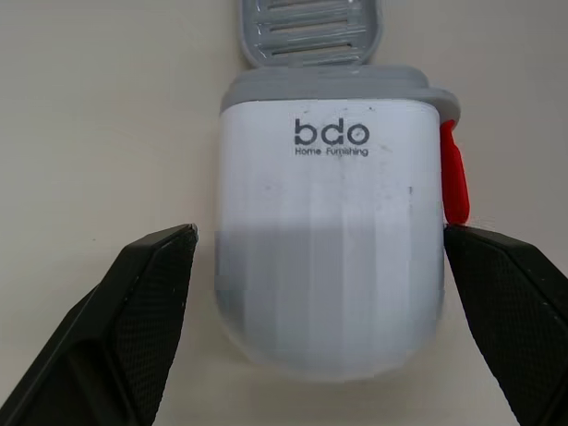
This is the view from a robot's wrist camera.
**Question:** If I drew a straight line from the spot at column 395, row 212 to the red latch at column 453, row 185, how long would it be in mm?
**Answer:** ~29 mm

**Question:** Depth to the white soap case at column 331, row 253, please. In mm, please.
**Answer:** ~87 mm

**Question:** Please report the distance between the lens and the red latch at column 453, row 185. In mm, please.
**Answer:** ~104 mm

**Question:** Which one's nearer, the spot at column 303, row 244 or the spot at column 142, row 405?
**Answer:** The spot at column 142, row 405

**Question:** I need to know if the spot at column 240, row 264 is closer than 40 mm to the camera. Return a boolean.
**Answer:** False

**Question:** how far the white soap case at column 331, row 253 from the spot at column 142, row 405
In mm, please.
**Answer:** ~50 mm

